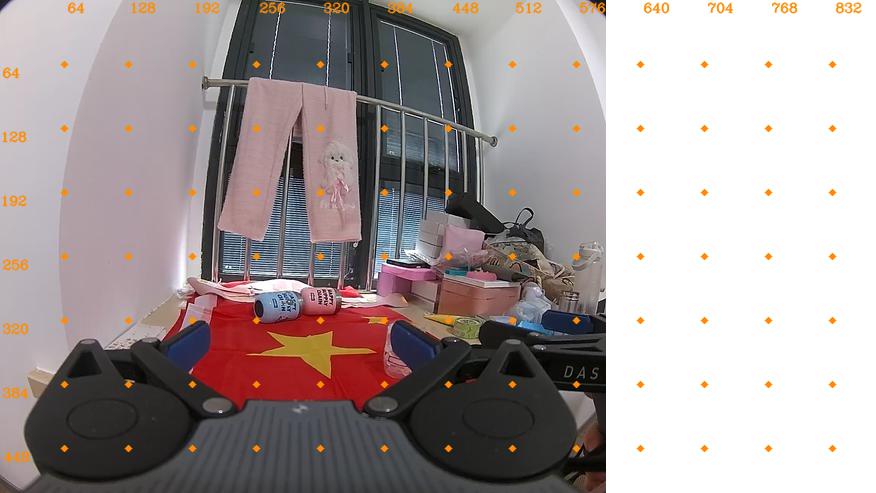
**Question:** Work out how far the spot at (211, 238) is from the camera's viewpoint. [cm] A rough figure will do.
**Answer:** 116 cm

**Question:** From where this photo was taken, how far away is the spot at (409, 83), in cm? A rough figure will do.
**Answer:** 134 cm

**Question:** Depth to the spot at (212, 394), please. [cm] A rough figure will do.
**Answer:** 6 cm

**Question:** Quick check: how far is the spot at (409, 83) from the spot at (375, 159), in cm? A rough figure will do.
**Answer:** 65 cm

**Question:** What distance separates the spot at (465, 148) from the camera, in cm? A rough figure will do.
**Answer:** 128 cm

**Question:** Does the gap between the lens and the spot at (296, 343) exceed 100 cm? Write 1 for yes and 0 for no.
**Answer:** 0

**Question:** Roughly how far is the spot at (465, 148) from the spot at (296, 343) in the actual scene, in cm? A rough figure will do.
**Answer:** 136 cm

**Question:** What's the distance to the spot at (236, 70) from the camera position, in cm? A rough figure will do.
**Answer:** 115 cm

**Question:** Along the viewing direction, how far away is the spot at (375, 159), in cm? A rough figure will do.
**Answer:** 118 cm

